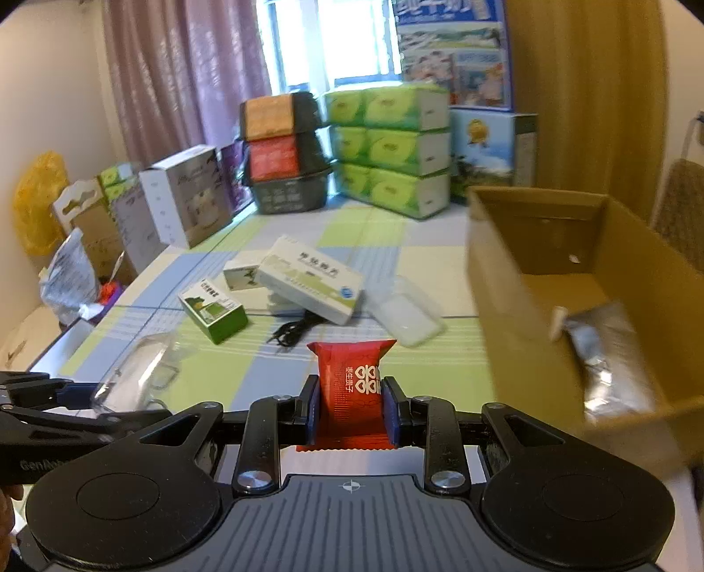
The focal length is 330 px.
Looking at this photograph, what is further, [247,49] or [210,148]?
[247,49]

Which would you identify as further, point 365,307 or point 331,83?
point 331,83

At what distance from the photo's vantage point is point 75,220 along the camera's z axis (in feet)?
3.227

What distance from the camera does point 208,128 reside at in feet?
4.787

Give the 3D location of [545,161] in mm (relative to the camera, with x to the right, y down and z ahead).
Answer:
(458, -303, 656)

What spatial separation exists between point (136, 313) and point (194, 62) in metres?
1.471

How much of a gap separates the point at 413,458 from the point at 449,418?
0.193m

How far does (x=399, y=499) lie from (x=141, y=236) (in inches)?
56.89

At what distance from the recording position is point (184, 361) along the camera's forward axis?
368 millimetres

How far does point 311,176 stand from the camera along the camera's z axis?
651mm

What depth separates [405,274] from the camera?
47.0cm

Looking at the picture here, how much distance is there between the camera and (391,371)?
12.90 inches

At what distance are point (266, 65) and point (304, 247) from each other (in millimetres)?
1345

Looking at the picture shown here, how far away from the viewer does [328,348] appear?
0.146 m

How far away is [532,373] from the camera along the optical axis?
0.183 meters

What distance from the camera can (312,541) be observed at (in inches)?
1.58

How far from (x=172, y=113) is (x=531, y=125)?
1685 millimetres

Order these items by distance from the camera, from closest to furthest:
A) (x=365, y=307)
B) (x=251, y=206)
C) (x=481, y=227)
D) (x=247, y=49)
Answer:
(x=481, y=227), (x=365, y=307), (x=251, y=206), (x=247, y=49)

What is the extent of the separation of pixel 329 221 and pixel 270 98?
288 millimetres

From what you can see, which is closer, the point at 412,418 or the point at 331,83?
the point at 412,418

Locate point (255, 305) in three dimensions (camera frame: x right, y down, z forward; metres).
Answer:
(-0.134, 0.026, 0.450)

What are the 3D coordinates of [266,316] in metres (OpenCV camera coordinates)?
(-0.114, 0.040, 0.429)

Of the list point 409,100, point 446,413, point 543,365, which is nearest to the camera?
point 446,413
